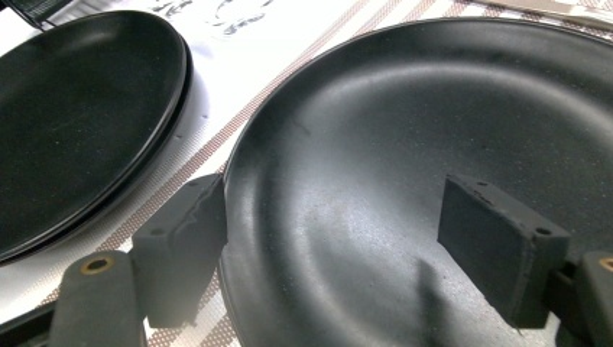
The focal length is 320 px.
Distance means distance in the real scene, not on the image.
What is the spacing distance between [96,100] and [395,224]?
228 millimetres

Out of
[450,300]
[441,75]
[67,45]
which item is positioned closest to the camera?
[450,300]

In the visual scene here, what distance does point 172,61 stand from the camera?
0.212 m

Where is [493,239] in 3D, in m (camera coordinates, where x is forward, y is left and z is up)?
(0.077, -0.046, -0.017)

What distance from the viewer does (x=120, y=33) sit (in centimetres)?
25.5

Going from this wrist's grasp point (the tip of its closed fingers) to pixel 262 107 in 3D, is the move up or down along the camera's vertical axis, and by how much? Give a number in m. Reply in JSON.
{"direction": "up", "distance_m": 0.043}

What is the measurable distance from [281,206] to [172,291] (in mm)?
94

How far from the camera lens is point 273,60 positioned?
0.776 ft

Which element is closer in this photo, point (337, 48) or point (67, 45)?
point (337, 48)

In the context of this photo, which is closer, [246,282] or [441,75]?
[246,282]

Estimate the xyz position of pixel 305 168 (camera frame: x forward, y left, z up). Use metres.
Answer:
(0.170, 0.000, 0.002)

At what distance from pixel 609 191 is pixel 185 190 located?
16.6cm

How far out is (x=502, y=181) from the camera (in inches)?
5.69

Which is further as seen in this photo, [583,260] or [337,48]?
[337,48]

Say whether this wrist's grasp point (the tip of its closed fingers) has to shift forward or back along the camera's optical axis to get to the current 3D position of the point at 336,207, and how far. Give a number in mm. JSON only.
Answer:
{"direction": "forward", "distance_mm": 44}

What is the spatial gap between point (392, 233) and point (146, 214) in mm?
144

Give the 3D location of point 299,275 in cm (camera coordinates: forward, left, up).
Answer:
(14.0, 0.3, -4.6)

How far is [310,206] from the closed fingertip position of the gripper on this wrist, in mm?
48

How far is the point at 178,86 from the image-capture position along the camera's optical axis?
0.626ft

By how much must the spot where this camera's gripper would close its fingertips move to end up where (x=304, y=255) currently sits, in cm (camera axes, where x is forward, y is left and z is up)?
(3.3, 1.0, -3.2)

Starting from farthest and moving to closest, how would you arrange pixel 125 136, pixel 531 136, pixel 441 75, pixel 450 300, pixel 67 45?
pixel 67 45 > pixel 125 136 > pixel 441 75 > pixel 531 136 > pixel 450 300

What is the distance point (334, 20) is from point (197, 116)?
0.420ft

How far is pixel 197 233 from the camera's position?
0.253 feet

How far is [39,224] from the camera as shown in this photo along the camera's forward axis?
0.168m

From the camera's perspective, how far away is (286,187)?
6.49 inches

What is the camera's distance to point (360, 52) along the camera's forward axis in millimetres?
188
